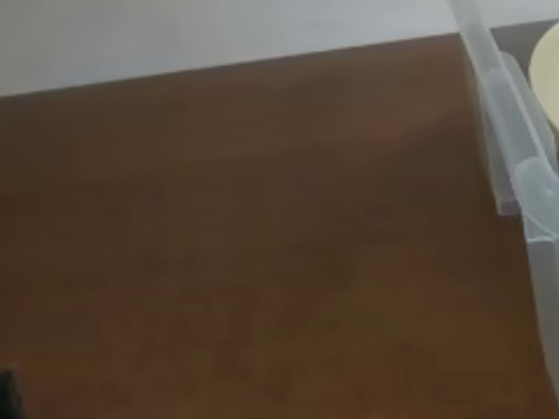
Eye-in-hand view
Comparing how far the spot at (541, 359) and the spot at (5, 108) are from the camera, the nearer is the spot at (541, 359).
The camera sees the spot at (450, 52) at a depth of 568 mm.
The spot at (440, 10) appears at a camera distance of 593 mm.
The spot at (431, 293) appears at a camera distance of 357 mm.
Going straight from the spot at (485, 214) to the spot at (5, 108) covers 416 mm.
